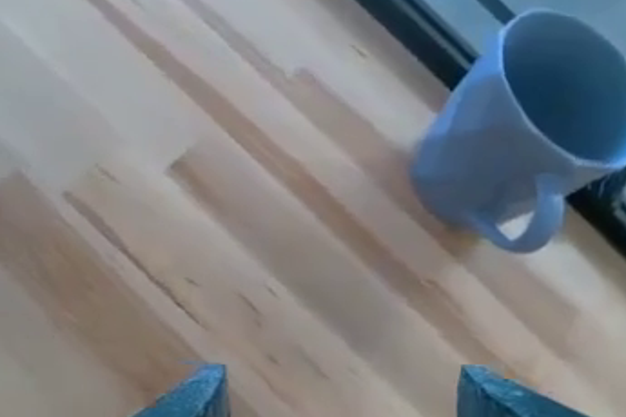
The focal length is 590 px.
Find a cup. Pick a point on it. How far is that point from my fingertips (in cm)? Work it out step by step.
Where the fingertips would meet: pixel (352, 387), depth ≈ 10.9 cm
Cup: pixel (583, 122), depth ≈ 31.6 cm
Forward = object depth − fingertip depth = 31.6 − 10.9 = 20.7 cm
Right of the fingertips ≈ 14.5 cm
Down from the fingertips ≈ -10.8 cm
Distance = √(forward² + right² + down²) = √(20.7² + 14.5² + (-10.8)²) = 27.5 cm
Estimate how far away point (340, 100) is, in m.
0.353
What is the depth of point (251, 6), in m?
0.353
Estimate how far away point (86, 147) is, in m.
0.294
